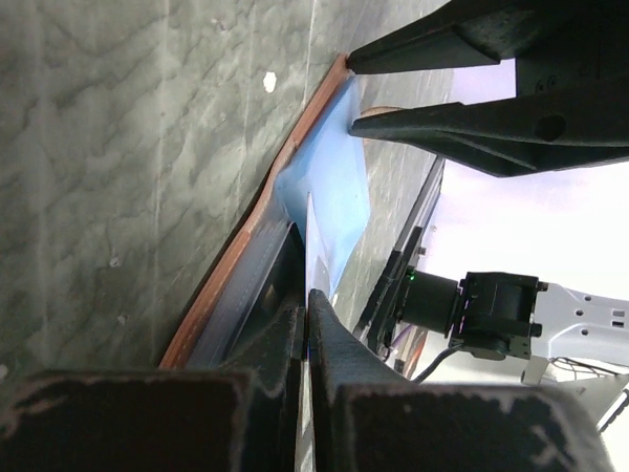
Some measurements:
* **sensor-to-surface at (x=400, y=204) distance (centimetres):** 40.4
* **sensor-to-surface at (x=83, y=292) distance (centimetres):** 8.4
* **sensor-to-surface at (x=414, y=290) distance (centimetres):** 45.3
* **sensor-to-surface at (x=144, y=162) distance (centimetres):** 9.1
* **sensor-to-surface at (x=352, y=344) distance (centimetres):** 9.3
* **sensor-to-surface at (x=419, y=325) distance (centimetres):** 45.5
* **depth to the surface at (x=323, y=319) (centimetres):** 11.2
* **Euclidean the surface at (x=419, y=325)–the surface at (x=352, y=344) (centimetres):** 38.6
